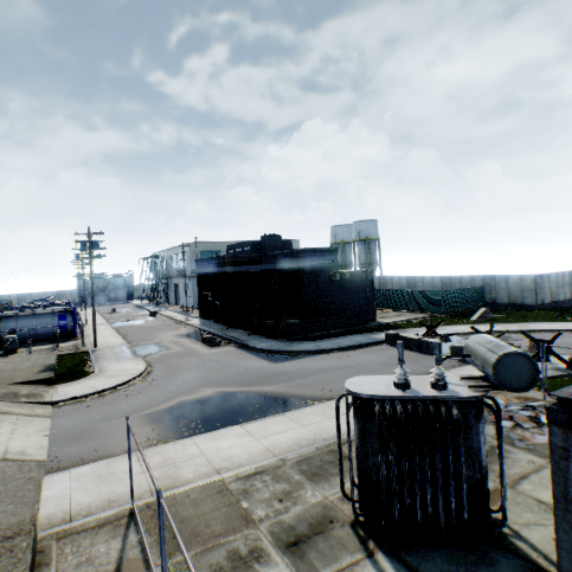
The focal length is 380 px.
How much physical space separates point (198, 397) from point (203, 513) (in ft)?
29.6

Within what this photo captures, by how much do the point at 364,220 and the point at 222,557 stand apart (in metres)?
60.5

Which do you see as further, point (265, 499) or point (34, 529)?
point (265, 499)

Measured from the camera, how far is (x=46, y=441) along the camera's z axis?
13634 millimetres

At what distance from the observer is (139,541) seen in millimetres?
8267

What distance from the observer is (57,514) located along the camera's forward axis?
9.18 meters

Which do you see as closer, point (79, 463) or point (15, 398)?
point (79, 463)

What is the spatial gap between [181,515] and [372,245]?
2351 inches

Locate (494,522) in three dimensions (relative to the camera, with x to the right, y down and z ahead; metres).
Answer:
(4.13, 4.74, 8.32)

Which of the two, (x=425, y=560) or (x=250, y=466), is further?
(x=250, y=466)

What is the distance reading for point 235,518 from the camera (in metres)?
9.03

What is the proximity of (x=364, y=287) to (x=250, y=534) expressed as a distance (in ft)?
96.1

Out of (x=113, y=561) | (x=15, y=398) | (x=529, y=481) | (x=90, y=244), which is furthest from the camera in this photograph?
(x=90, y=244)

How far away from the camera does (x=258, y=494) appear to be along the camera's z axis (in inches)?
391

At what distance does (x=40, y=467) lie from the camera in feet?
38.5

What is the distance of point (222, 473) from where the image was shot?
10.9 metres

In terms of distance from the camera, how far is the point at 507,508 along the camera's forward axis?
9326mm

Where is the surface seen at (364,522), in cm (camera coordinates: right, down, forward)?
(163, 508, 864)

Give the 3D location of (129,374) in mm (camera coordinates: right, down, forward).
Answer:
(-9136, 5147, 21548)

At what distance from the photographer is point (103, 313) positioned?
5982 cm

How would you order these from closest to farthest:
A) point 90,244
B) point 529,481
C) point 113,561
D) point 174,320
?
point 113,561
point 529,481
point 90,244
point 174,320

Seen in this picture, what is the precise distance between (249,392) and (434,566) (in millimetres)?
11645

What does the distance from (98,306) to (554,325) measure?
240 feet
